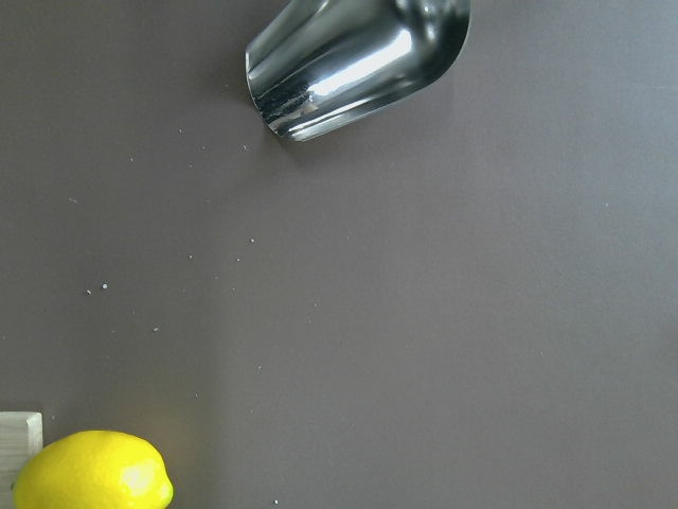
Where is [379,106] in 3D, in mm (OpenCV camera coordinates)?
(26, -95, 318)

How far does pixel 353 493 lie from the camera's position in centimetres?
34.7

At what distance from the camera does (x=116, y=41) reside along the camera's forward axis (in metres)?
0.328

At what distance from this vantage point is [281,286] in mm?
340

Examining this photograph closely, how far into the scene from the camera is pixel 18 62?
1.062ft

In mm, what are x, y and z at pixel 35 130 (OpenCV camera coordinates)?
(-203, -81, 326)

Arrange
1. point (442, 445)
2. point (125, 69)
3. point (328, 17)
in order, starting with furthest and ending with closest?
point (442, 445) → point (125, 69) → point (328, 17)

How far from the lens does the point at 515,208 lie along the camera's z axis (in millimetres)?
349

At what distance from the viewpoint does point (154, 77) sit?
1.083ft

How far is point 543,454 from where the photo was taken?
355mm

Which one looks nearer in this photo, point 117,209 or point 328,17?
point 328,17

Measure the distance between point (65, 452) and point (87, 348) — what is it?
0.223 feet

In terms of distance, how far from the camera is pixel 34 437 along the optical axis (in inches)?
12.69

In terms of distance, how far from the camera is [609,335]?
1.169ft

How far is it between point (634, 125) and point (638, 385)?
19.0cm

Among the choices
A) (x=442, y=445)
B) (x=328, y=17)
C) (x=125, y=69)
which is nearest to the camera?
(x=328, y=17)

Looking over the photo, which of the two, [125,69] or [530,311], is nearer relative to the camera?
[125,69]

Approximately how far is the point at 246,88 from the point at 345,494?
0.291 m

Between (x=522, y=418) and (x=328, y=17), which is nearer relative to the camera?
(x=328, y=17)

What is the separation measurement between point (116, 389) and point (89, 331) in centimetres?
4.4

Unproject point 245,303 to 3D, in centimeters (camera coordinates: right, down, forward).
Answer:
(-6.6, 3.5, 33.8)

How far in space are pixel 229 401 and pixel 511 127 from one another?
27.6 centimetres

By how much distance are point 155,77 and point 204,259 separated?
0.127 metres
